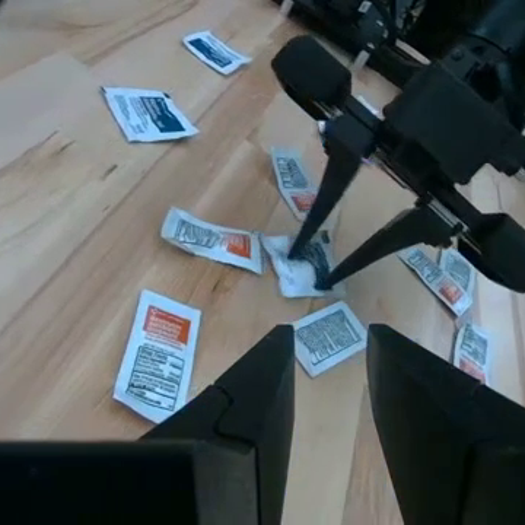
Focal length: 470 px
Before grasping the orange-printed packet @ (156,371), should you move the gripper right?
No.
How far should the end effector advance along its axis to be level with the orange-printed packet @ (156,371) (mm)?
82 mm.
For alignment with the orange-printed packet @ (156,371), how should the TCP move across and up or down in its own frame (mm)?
69 mm left, 58 mm down.
